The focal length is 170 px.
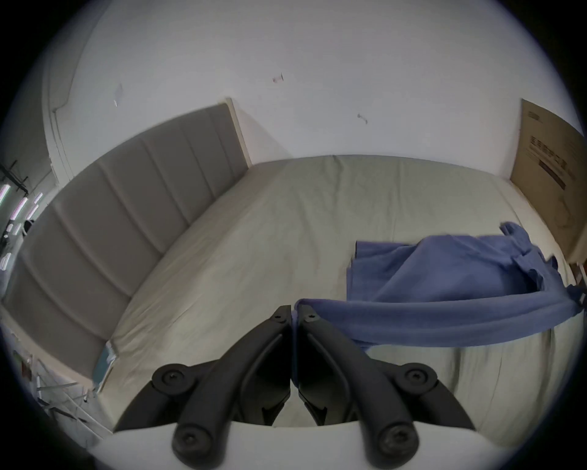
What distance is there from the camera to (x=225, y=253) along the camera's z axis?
38.3 centimetres

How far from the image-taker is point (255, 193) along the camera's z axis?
1.922 feet

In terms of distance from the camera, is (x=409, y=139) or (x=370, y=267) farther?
(x=409, y=139)

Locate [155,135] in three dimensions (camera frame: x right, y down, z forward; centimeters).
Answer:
(-41.2, -30.0, 35.2)

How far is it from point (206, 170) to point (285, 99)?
452 mm

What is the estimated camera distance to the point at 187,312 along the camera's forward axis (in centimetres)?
27.6

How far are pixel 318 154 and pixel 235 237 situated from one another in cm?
56.6

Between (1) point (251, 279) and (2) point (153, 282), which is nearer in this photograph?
(1) point (251, 279)

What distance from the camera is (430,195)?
401 millimetres

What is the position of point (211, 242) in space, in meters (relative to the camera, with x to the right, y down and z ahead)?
(-0.215, 0.017, 0.425)

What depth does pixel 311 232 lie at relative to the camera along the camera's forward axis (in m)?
0.380

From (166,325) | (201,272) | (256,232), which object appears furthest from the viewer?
(256,232)

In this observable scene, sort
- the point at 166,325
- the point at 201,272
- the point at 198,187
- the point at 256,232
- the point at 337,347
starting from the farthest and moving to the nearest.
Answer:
the point at 198,187 > the point at 256,232 > the point at 201,272 > the point at 166,325 > the point at 337,347

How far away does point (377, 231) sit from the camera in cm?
34.2

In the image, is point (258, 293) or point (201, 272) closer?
point (258, 293)

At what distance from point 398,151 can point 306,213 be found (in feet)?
1.818

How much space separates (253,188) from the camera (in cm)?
62.6

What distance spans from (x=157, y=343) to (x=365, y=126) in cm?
94.5

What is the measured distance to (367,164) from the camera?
23.98 inches

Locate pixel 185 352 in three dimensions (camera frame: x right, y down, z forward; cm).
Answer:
(-18.4, 19.9, 21.5)

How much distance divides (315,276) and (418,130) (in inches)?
28.92

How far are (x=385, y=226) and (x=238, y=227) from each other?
364 millimetres

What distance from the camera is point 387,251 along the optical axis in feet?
0.962
